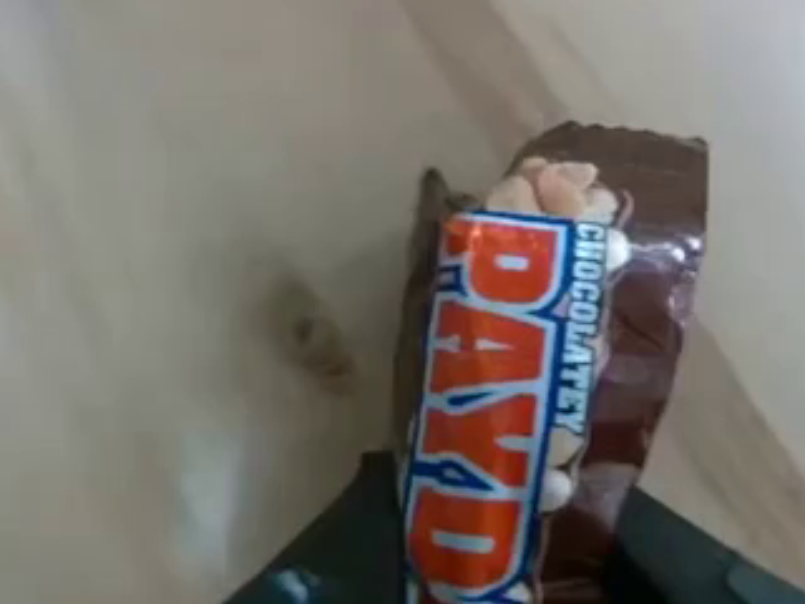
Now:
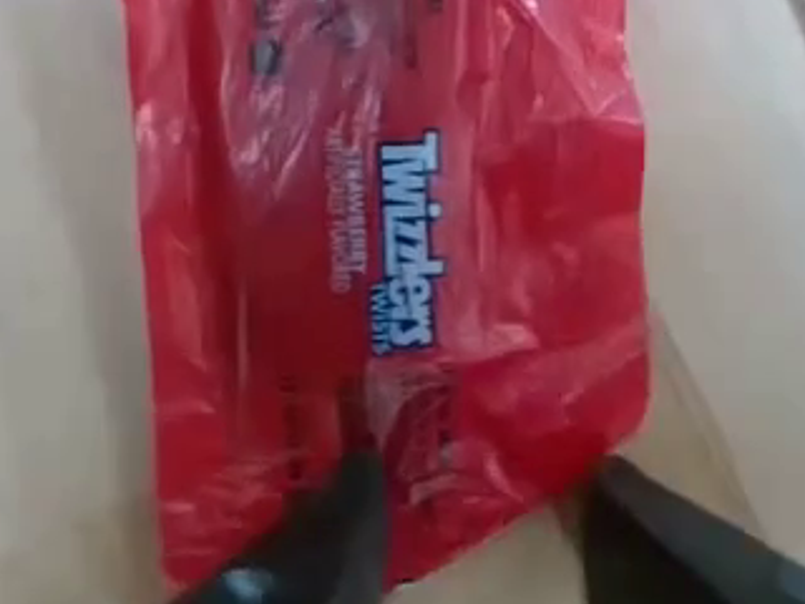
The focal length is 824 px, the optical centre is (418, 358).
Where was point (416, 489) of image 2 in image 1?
moved
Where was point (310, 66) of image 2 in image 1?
out of view
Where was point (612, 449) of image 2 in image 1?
moved
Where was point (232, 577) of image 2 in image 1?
on the gripper
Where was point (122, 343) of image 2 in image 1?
out of view
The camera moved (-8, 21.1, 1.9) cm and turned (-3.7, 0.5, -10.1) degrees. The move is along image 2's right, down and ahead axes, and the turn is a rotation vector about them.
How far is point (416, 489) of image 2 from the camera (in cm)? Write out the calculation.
Match in image 1: it moved, so can't triangulate
Estimated depth ~ 9.0 cm
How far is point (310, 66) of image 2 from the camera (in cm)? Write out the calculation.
Match in image 1: out of view, so can't triangulate
Estimated depth ~ 8.5 cm
